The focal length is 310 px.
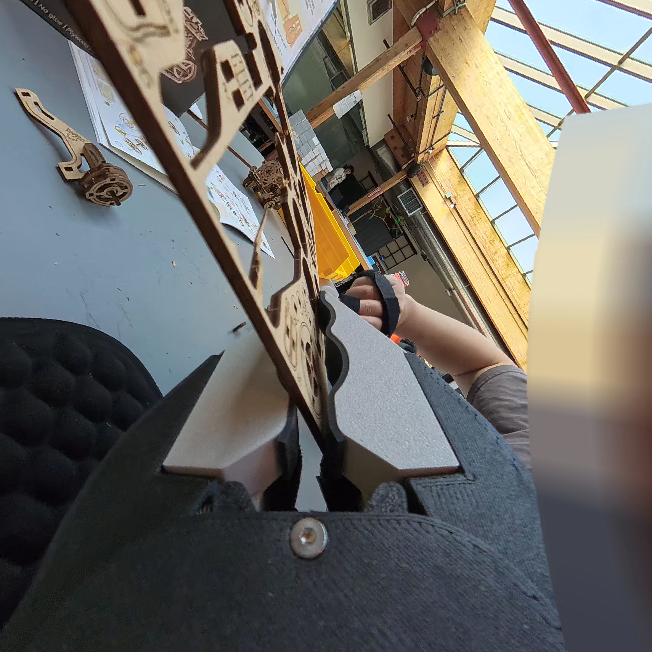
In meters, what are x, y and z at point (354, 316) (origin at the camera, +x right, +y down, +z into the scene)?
(0.010, -0.003, 0.115)

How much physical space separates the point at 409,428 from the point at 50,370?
0.14m

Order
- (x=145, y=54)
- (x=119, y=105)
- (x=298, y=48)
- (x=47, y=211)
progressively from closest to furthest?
(x=145, y=54)
(x=47, y=211)
(x=119, y=105)
(x=298, y=48)

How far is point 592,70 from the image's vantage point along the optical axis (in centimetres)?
474.6

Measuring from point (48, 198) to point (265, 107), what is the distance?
103.74 inches

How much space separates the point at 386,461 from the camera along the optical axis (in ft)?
0.21

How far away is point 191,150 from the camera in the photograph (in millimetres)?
381

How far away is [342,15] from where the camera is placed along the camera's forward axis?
4802 millimetres

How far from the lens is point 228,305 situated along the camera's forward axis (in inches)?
12.13

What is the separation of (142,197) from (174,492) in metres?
0.29

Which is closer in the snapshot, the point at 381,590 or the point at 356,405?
the point at 381,590

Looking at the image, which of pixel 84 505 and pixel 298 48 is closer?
pixel 84 505

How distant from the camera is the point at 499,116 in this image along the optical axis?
4028 mm

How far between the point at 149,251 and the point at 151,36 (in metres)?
0.23

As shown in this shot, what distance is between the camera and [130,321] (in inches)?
7.44

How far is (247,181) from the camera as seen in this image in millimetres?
582

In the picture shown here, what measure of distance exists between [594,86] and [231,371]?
7.39 m

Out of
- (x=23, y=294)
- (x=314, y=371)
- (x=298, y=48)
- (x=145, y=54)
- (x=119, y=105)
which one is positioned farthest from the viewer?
(x=298, y=48)

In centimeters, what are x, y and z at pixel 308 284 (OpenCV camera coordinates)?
(-0.7, -1.6, 12.3)

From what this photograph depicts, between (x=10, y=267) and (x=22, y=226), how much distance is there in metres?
0.03

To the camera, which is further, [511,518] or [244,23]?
[244,23]

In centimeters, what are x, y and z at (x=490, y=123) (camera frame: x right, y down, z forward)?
(213.6, -263.2, 405.8)

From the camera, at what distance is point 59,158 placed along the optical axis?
0.20 metres
